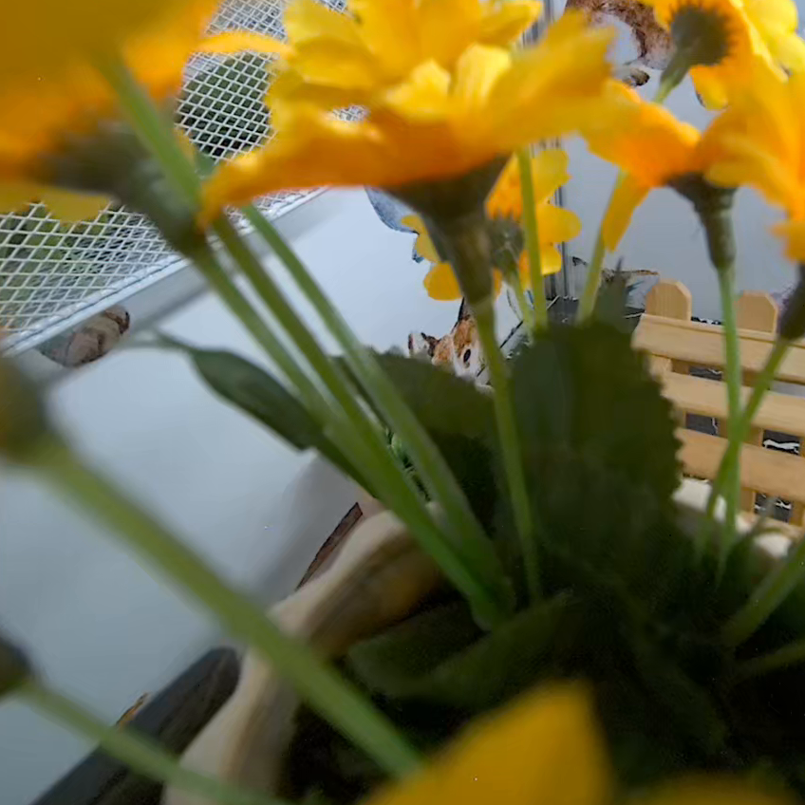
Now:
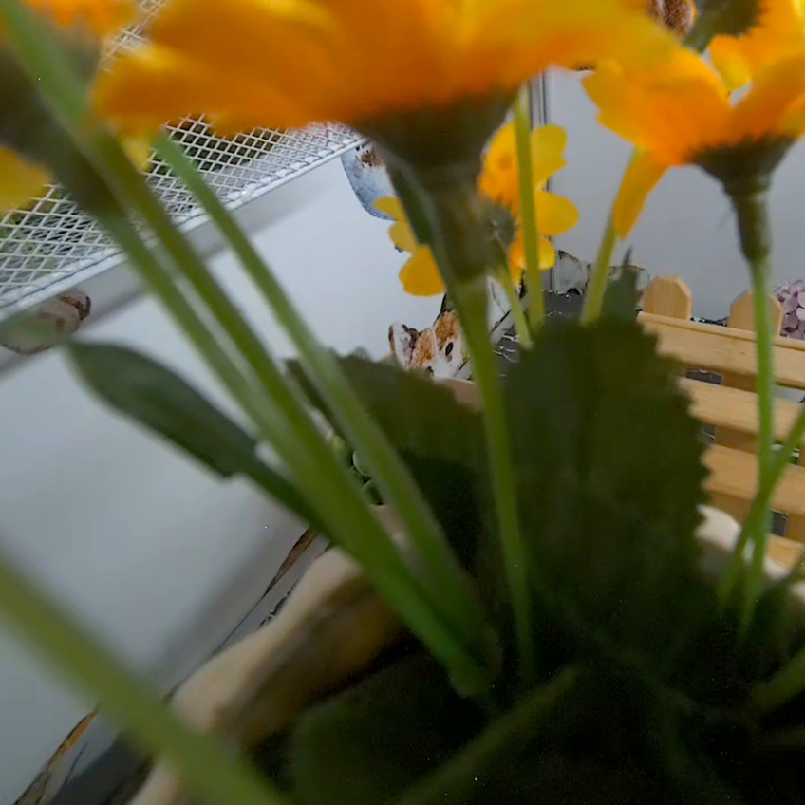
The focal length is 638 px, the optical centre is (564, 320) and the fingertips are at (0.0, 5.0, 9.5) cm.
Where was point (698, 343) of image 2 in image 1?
[696, 341]
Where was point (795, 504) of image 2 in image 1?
[784, 488]
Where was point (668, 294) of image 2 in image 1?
[669, 297]
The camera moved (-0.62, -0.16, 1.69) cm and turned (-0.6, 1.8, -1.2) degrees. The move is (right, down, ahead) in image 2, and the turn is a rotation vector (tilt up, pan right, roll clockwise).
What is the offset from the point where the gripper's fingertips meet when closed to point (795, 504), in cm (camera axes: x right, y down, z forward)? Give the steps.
Same point in image 1: (784, 488)
Lens distortion: small
Without the rotation = (784, 488) rotated by (0.6, -1.8, 1.2) degrees = (758, 484)
Parallax in x = 758 - 795 = -37 px
Pixels from centre = 758 - 564 = 194 px
Depth = (focal length * move right - pixels from centre * move ahead) / parallax = (638 * (-0.62) - 194 * 1.69) / (-37) = (-395.56 - 327.86) / (-37) = -723.42 / (-37) = 19.6 cm
Right of the camera ~ 7.1 cm
Down from the camera ~ 5.3 cm
From the fingertips = (right, down, depth) - fingertips = (7.1, 5.3, 19.6) - (0.0, 5.0, 9.5) = (7.1, 0.3, 10.1) cm
Is that point where the fingertips would close? no
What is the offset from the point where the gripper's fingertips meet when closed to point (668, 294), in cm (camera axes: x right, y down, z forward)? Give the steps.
Same point in image 1: (669, 297)
Lens distortion: small
Without the rotation = (669, 297) rotated by (0.6, -1.8, 1.2) degrees = (649, 292)
Parallax in x = 649 - 668 = -19 px
Pixels from centre = 649 - 564 = 85 px
Depth = (focal length * move right - pixels from centre * move ahead) / parallax = (638 * (-0.62) - 85 * 1.69) / (-19) = (-395.56 - 143.65) / (-19) = -539.21 / (-19) = 28.4 cm
Right of the camera = (x - centre x) * depth / focal length = (668 - 564) * 28.4 / 638 = 4.6 cm
Down from the camera = (y - centre y) * depth / focal length = (294 - 320) * 28.4 / 638 = -1.2 cm
From the fingertips = (right, down, depth) - fingertips = (4.6, -1.2, 28.4) - (0.0, 5.0, 9.5) = (4.6, -6.2, 18.9) cm
Is that point where the fingertips would close? no
